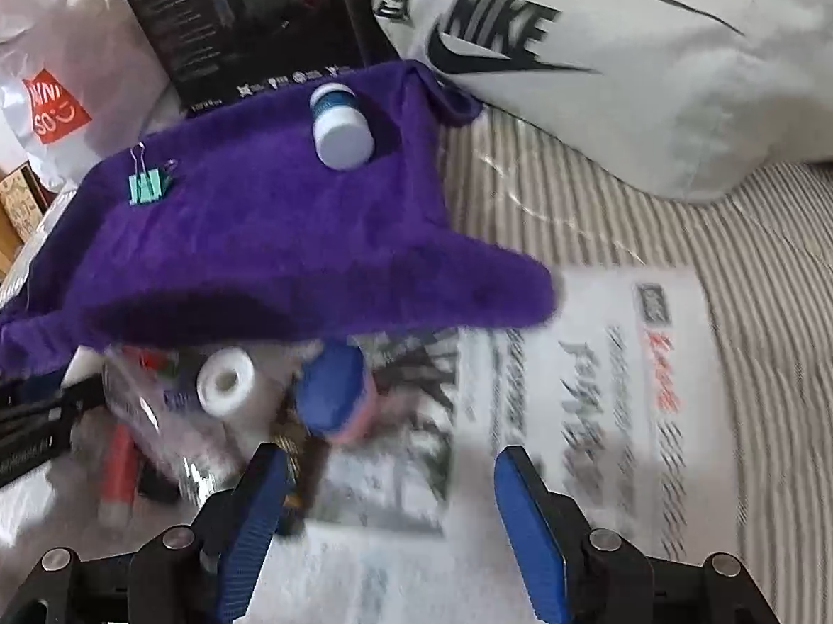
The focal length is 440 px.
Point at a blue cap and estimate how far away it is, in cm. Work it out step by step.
Location: (331, 386)
Edges: (310, 430), (349, 343)
Size in pixels = √((349 − 310)² + (430 − 343)²) = 95 px
Real size ≈ 3.5 cm
Distance from the camera = focal length × real size ÷ size in pixels = 440 × 3.5 ÷ 95 = 16.2 cm
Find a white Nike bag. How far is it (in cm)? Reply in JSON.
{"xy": [662, 21], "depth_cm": 12.7}
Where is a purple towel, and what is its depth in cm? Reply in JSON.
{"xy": [260, 242], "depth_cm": 24.8}
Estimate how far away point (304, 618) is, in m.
0.138
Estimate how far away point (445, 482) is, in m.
0.158
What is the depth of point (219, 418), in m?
0.165
